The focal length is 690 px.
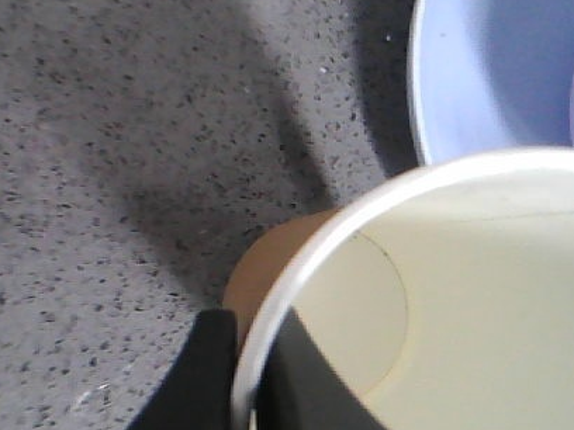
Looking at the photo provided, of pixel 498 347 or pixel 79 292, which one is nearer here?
pixel 498 347

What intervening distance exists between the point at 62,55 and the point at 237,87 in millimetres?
59

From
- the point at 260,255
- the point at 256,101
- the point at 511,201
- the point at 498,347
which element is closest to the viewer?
the point at 511,201

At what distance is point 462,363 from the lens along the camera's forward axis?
17.9 cm

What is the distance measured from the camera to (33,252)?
218 millimetres

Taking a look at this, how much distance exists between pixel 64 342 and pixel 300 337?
13.7 centimetres

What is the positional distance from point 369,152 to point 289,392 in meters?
0.171

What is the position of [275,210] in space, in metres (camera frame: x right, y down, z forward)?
(-0.004, -0.002, 0.243)

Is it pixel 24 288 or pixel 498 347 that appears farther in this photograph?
pixel 24 288

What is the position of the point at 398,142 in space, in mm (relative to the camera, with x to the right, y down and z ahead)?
(40, -27, 256)

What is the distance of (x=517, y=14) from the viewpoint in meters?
0.260

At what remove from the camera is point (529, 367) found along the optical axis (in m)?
0.161

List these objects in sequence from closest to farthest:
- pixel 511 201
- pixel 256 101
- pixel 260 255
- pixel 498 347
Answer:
pixel 511 201 < pixel 498 347 < pixel 260 255 < pixel 256 101

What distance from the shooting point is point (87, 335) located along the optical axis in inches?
8.77

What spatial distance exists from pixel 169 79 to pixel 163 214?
0.151 ft

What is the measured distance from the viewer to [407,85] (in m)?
0.232

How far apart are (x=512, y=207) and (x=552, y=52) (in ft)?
0.493

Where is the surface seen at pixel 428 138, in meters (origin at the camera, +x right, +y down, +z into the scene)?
(0.046, -0.025, 0.230)

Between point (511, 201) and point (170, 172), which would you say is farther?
point (170, 172)

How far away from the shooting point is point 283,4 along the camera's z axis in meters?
0.245

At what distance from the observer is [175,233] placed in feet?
0.762

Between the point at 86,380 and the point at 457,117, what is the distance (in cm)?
14.8

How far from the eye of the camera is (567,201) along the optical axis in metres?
0.126
